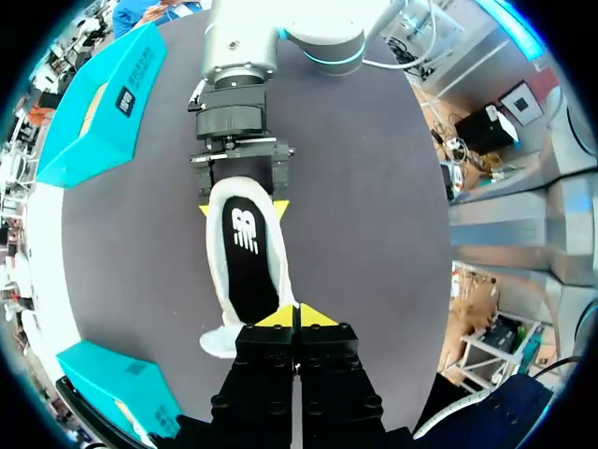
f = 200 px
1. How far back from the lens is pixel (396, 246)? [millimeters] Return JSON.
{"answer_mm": 319}
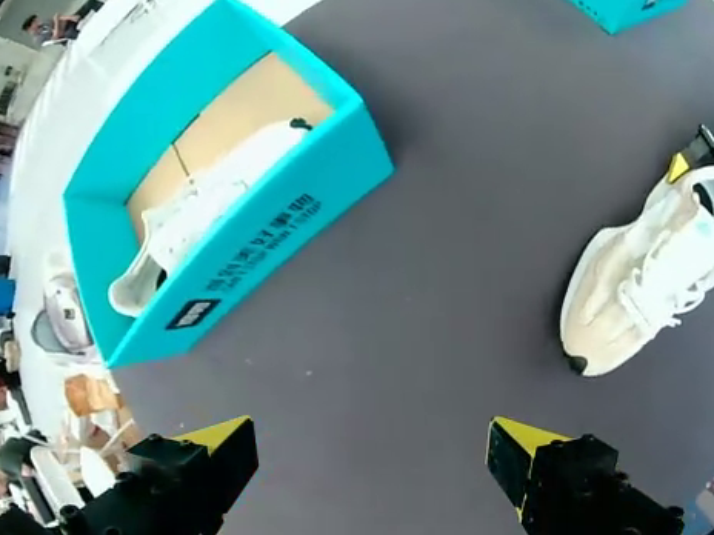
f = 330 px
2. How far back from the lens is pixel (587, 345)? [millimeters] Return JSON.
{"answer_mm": 220}
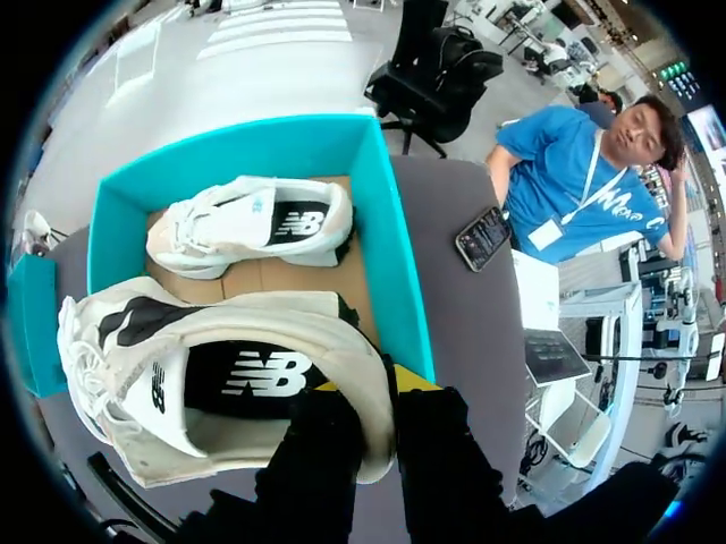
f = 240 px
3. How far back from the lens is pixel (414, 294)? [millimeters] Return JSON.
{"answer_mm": 217}
